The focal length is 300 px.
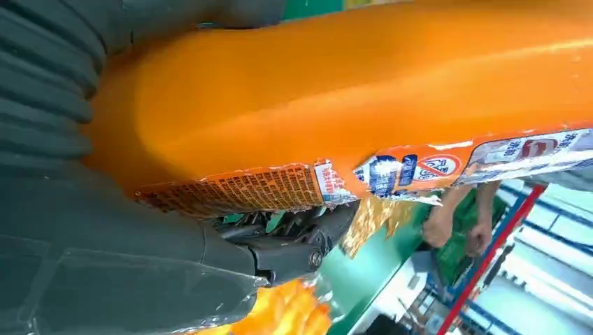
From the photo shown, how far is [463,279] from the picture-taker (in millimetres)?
2074

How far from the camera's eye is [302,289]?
0.36 m
